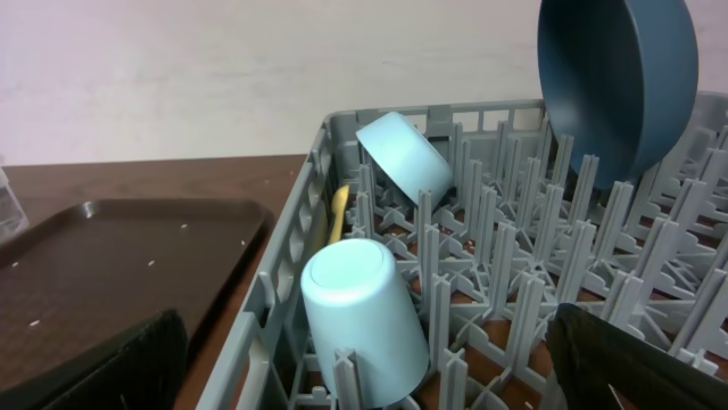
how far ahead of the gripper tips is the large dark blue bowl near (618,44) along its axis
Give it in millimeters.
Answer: 292 millimeters or so.
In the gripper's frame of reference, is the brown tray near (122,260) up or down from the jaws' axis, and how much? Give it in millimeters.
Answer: It's 156 millimeters down.
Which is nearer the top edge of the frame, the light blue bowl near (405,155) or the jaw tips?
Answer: The light blue bowl near (405,155) is closer to the top edge than the jaw tips.
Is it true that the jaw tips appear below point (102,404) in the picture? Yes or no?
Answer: No.
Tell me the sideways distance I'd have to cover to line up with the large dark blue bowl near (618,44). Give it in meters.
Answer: Probably 0.232 meters to the right.
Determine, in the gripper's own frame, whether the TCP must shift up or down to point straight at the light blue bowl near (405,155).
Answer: It's down.
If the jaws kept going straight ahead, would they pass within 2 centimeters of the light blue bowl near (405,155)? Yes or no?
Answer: no
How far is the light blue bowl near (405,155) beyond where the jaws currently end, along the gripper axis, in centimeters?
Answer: That'd be 26.5 centimeters.
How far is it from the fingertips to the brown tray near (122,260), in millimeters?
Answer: 411 millimeters from the fingertips.
